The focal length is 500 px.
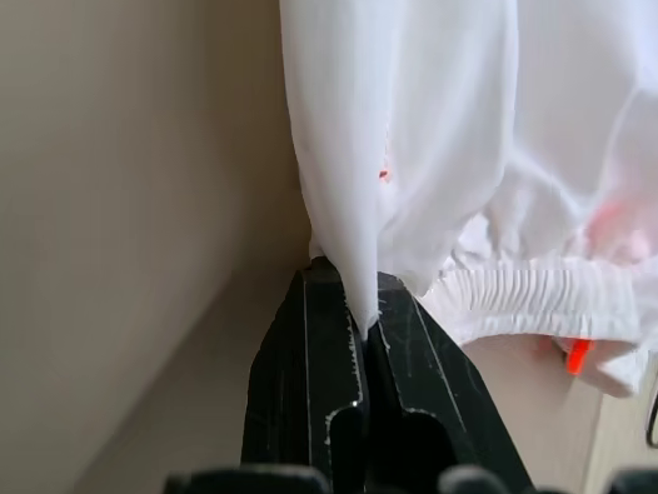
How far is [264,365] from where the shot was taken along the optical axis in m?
0.064

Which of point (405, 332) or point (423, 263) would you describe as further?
point (423, 263)

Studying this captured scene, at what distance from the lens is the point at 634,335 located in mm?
160

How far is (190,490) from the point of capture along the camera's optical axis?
1.83 inches

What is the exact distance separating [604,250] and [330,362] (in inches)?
4.76

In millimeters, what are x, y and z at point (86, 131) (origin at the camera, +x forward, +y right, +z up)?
(64, -32, 15)

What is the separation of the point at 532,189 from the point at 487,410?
0.069 meters

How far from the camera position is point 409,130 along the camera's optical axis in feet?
0.287

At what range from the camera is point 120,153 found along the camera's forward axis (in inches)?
2.65

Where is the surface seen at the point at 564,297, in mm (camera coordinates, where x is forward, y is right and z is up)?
(139, 65, -14)

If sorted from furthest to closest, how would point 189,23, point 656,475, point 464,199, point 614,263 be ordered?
1. point 614,263
2. point 464,199
3. point 189,23
4. point 656,475

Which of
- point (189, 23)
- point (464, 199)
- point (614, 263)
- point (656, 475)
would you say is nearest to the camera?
point (656, 475)

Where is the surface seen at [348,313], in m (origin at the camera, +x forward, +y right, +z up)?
(0.069, 0.003, -0.009)

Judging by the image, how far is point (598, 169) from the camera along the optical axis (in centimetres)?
12.7

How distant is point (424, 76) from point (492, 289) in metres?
0.060

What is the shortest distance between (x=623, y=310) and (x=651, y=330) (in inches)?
0.75

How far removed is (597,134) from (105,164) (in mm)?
112

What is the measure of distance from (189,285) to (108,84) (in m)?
0.032

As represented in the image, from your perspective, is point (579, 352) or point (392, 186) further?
point (579, 352)

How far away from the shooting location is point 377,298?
7.1 centimetres

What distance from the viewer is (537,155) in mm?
118

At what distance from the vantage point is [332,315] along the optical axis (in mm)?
67

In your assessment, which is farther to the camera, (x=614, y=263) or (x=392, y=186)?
(x=614, y=263)
